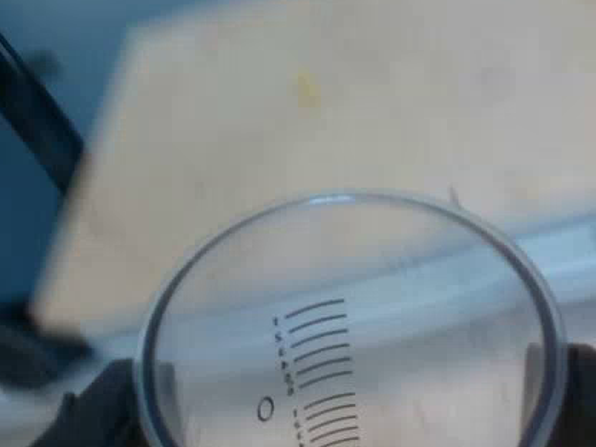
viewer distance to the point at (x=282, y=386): 0.14 m
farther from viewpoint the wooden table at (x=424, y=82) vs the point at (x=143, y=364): the wooden table at (x=424, y=82)
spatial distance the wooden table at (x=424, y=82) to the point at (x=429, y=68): 0.01 m
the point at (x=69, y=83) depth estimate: 0.83 m
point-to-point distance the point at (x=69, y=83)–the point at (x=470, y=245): 0.77 m
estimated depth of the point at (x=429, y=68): 0.39 m
